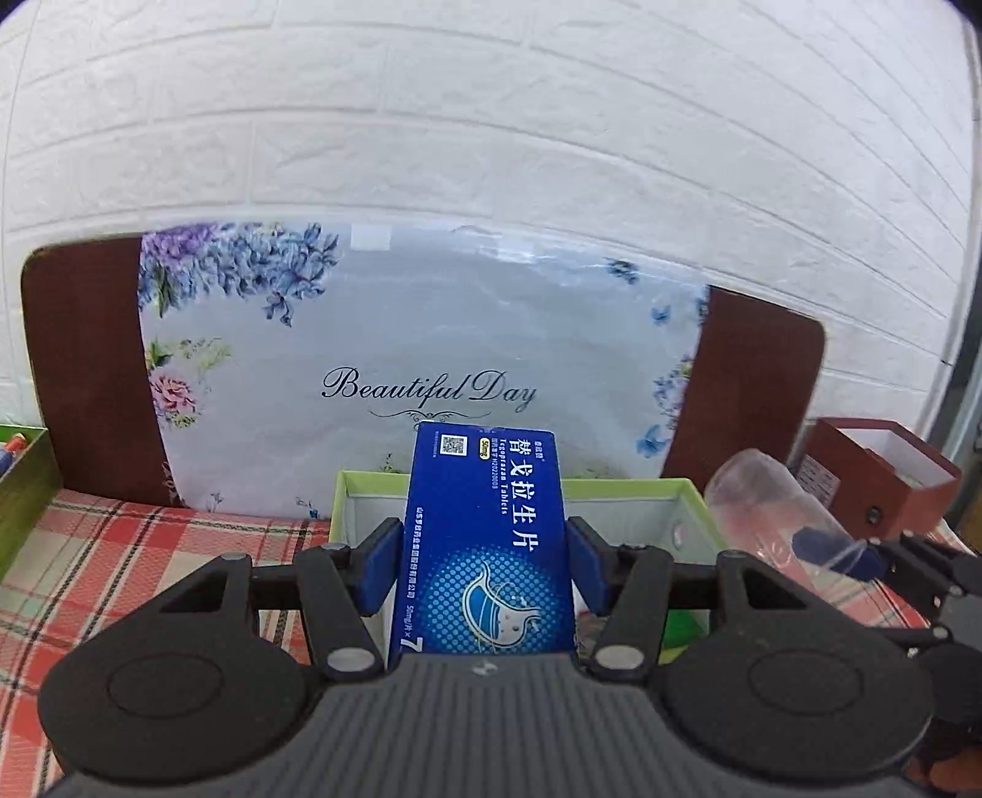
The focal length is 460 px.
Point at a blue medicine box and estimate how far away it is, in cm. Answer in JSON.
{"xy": [485, 583], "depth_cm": 11.4}
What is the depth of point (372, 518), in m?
0.317
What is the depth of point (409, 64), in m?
0.260
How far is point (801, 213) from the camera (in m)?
0.362
